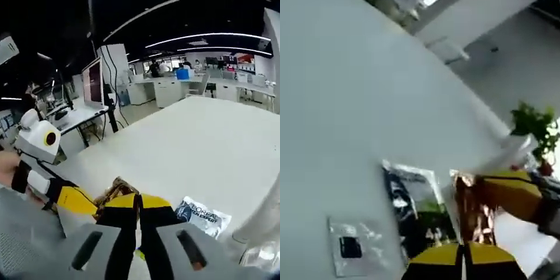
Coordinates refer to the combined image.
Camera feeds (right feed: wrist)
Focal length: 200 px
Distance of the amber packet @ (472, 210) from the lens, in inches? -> Somewhere near 5.2in.
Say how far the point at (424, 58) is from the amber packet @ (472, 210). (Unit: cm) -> They're about 87.8cm apart.
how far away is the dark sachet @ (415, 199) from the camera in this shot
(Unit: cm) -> Depth: 28.4cm.
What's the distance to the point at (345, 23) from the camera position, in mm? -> It's roughly 476mm from the lens.
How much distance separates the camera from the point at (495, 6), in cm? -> Somewhere near 213.1cm.
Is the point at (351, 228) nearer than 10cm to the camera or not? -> no
